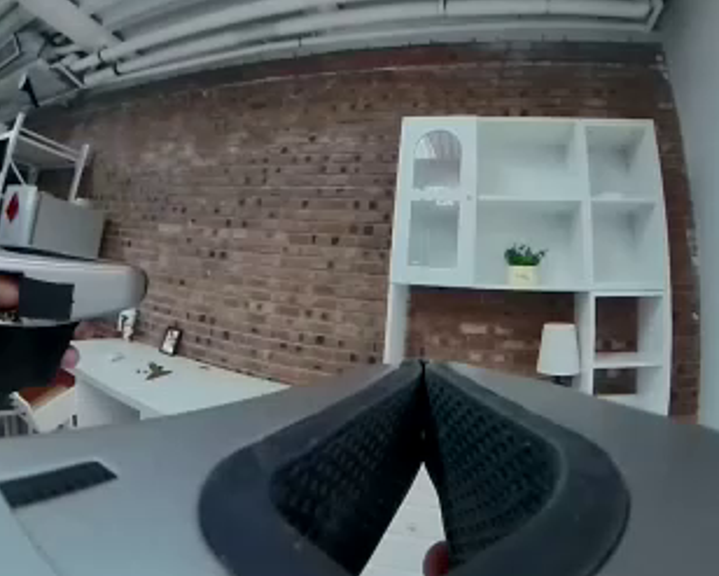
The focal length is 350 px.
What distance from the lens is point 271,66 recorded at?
1889 millimetres

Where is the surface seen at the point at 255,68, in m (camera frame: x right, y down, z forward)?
(-0.705, -1.319, 1.928)

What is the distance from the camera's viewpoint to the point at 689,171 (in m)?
1.134

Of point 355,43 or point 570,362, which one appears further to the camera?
point 355,43

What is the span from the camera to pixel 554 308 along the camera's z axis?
4.480 ft

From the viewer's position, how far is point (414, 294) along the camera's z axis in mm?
1568

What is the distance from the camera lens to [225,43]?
5.589 feet

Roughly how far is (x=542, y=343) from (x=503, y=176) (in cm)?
71.7

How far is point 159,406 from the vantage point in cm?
131.8

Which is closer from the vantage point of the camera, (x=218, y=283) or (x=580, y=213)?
(x=580, y=213)

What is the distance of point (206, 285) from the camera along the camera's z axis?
6.397 feet

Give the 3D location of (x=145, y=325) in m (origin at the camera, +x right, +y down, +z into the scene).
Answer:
(-1.285, 0.268, 2.098)

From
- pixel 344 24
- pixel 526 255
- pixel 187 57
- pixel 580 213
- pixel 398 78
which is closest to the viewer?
pixel 580 213

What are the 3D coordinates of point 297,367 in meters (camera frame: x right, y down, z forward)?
(-0.295, 0.379, 1.745)

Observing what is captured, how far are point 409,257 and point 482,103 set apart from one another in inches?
35.43

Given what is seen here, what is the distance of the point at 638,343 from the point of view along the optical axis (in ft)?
3.881

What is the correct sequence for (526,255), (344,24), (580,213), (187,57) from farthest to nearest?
1. (187,57)
2. (344,24)
3. (526,255)
4. (580,213)

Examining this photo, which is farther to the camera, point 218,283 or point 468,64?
point 218,283

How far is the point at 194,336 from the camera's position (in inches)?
77.29

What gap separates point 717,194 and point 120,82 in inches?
151.94

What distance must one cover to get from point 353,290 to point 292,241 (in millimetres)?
405

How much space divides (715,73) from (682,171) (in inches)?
19.32

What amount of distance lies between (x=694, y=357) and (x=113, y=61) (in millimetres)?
3915
